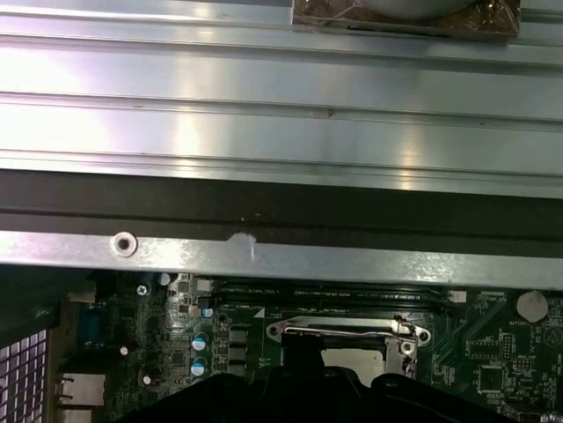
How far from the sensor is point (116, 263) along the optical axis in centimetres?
6.9

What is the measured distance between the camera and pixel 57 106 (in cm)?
24.3

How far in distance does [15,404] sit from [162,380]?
3.03 inches

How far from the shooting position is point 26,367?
0.542ft

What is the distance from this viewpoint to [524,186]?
0.817 feet

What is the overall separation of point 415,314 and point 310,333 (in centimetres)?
6.8

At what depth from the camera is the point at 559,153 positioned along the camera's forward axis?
252 mm

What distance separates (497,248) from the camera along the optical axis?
71mm

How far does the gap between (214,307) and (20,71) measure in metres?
0.212

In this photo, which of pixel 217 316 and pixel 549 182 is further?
pixel 549 182

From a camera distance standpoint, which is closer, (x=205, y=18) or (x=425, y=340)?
(x=425, y=340)

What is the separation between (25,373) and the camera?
16.4cm

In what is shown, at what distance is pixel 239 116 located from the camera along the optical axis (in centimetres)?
24.8

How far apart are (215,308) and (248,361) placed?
39mm

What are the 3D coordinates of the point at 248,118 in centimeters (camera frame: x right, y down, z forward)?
(-2.4, -6.9, 24.9)

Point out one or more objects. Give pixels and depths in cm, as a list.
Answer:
- cpu [356,361]: 21.2 cm

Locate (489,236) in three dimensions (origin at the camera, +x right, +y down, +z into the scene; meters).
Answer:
(0.042, 0.004, 0.070)
